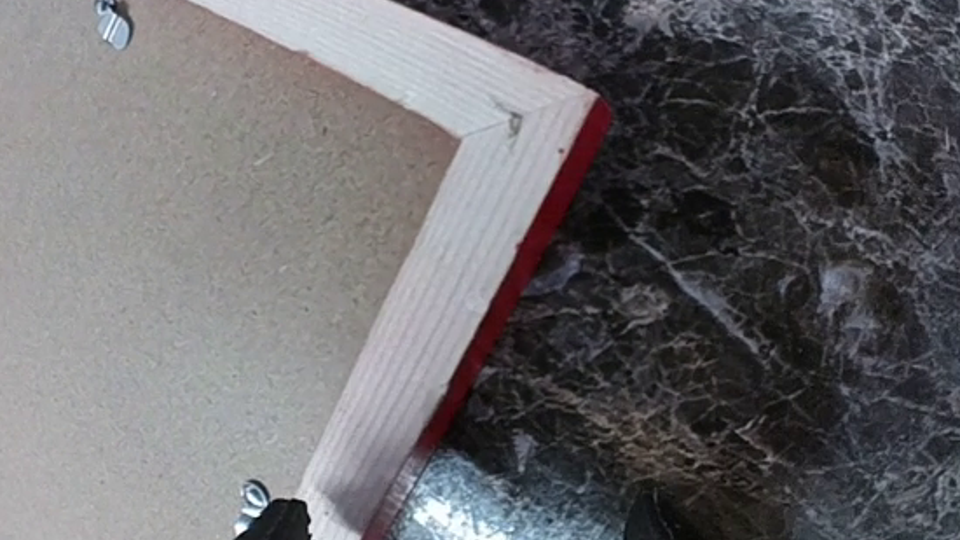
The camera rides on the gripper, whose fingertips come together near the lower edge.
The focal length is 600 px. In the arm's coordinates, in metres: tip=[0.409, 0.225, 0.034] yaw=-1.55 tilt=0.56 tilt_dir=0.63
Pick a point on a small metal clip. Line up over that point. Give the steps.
Small metal clip: pixel (116, 28)
Going straight down, the gripper lands at: (501, 487)
Gap right in the image ≈ -0.104 m
Gap up in the image ≈ 0.105 m
Image right, in the arm's axes = (cos(yaw), sin(yaw)) = (cos(-1.55), sin(-1.55)) = (0.021, -1.000)
Image up, in the arm's axes = (-sin(yaw), cos(yaw)) = (1.000, 0.021)
Move = gap right × image right + gap up × image up = -0.104 × (0.021, -1.000) + 0.105 × (1.000, 0.021) = (0.103, 0.106) m
New position = tip + move = (0.409, 0.225) + (0.103, 0.106) = (0.512, 0.331) m
Distance to move = √(0.103² + 0.106²) = 0.148 m
Lined up before moving (within 0.02 m)? 0.148 ≥ 0.02, so no
